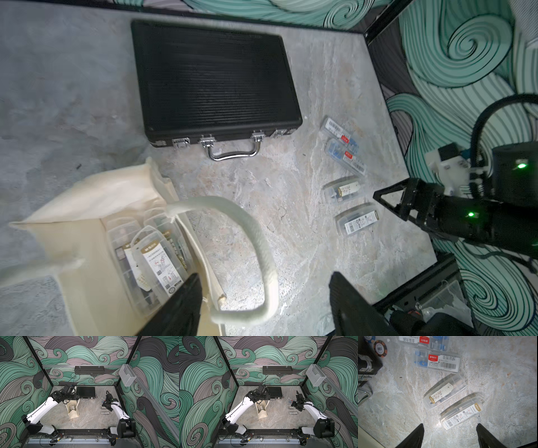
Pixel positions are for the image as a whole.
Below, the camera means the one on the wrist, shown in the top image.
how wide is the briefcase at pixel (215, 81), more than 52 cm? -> no
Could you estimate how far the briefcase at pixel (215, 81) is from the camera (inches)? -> 14.2
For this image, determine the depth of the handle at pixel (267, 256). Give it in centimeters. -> 12.9
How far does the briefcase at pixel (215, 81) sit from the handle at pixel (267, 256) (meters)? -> 0.329
